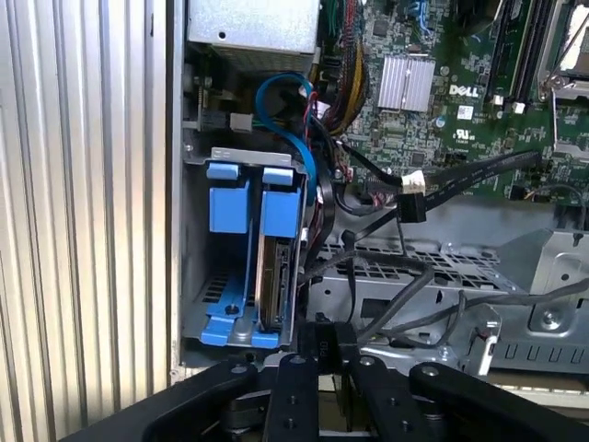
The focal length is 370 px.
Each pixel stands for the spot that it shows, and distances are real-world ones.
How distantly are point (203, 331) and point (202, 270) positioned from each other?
64 mm

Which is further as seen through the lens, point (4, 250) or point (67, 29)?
point (4, 250)

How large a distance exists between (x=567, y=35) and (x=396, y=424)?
1.203ft

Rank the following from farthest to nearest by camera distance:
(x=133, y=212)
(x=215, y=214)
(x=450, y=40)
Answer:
(x=133, y=212), (x=450, y=40), (x=215, y=214)

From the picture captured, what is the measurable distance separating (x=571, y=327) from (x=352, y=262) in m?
0.189

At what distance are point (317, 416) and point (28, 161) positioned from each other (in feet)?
1.284

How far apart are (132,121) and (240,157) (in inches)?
7.87

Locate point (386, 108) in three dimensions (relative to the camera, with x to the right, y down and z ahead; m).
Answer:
(0.081, -0.103, 0.320)

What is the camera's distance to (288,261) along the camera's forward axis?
0.221 meters

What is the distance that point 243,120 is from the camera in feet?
0.798

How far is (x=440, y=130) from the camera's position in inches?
12.87

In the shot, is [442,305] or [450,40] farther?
[450,40]

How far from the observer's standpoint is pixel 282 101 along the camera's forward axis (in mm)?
267

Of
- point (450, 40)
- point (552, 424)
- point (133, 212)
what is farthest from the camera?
point (133, 212)

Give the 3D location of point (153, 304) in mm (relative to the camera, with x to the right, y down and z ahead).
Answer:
(-153, 86, 392)

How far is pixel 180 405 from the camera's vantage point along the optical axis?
0.094 m

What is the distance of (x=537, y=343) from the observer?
29.5 centimetres

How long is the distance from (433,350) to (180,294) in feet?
0.627

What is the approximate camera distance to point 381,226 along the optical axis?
1.116 ft

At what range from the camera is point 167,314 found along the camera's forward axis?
0.213m

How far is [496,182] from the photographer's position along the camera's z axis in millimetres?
343

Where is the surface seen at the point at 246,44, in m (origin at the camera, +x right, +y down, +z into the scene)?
(-0.024, -0.088, 0.176)
